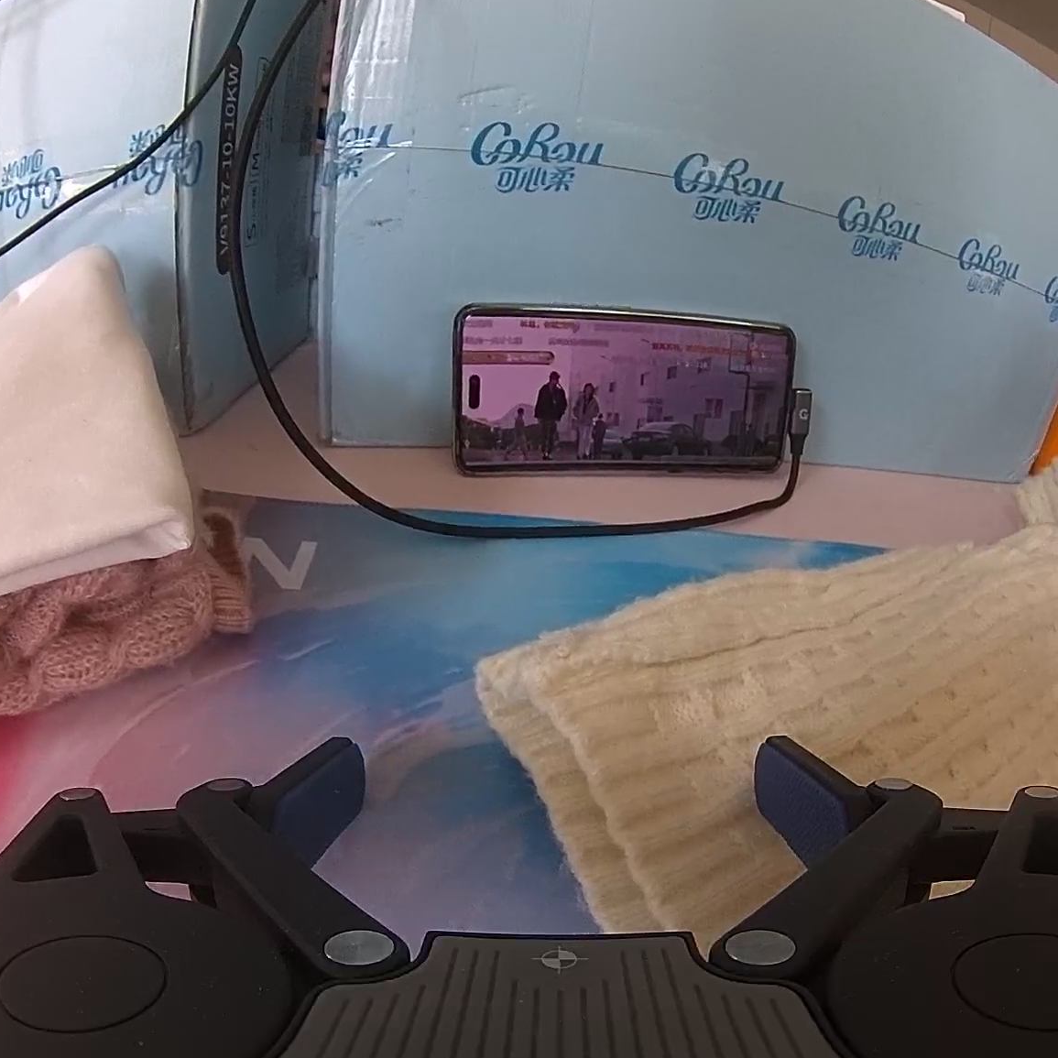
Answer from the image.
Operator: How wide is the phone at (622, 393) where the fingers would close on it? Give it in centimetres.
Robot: 7.3
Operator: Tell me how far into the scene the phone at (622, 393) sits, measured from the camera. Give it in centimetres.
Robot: 29.8
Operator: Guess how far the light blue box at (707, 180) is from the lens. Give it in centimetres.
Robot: 26.3
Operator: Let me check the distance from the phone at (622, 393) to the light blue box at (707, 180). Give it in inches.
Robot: 4.2
